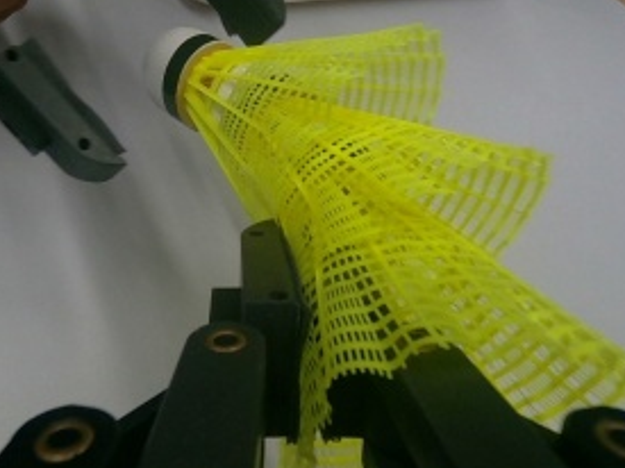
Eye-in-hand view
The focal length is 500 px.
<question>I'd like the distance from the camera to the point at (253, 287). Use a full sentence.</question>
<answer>The point at (253, 287) is at a depth of 7.7cm.</answer>
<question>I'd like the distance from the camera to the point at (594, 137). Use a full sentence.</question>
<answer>The point at (594, 137) is at a depth of 28.3cm.</answer>
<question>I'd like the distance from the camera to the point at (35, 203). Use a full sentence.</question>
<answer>The point at (35, 203) is at a depth of 17.0cm.</answer>
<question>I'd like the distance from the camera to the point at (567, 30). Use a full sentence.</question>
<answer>The point at (567, 30) is at a depth of 34.5cm.</answer>
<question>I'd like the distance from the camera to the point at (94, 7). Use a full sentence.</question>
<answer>The point at (94, 7) is at a depth of 24.0cm.</answer>
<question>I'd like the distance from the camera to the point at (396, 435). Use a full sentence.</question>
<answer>The point at (396, 435) is at a depth of 6.8cm.</answer>
